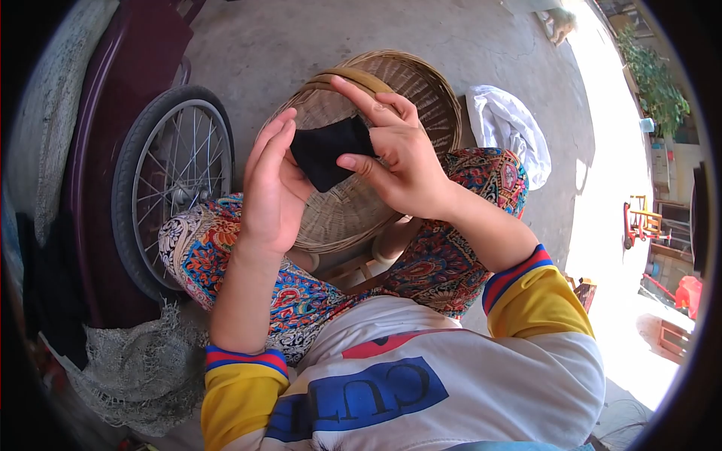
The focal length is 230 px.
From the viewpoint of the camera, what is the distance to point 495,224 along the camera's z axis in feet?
0.742

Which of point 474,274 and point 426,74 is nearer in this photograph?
point 474,274

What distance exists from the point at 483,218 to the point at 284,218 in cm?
20.2

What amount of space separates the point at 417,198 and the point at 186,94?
0.421 m

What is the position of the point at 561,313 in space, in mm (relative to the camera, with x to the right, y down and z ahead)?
(223, 102, 161)

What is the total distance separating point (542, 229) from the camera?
84.8 cm

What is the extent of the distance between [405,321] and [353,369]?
12.5cm

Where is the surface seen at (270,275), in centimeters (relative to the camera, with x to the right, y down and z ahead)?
(-8.6, 5.5, 21.6)

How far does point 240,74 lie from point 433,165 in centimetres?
75.6

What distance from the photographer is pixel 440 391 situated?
6.50 inches

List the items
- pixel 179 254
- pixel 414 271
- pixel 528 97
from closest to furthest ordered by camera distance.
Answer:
pixel 179 254 → pixel 414 271 → pixel 528 97

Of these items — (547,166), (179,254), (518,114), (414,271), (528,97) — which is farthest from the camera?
(528,97)

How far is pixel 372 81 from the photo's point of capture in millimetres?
296

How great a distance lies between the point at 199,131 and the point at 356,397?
0.566m

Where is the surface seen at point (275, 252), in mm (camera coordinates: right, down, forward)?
(-74, 30, 201)

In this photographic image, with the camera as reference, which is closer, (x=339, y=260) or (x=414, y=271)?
(x=414, y=271)

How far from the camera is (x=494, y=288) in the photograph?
27.0cm

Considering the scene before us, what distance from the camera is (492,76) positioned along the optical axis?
712 millimetres

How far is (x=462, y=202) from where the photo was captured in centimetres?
20.8

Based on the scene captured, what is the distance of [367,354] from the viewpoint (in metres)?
0.270

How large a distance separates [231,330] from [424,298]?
31.5 centimetres

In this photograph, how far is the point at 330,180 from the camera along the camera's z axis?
0.206 m

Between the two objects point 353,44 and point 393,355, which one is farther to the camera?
point 353,44
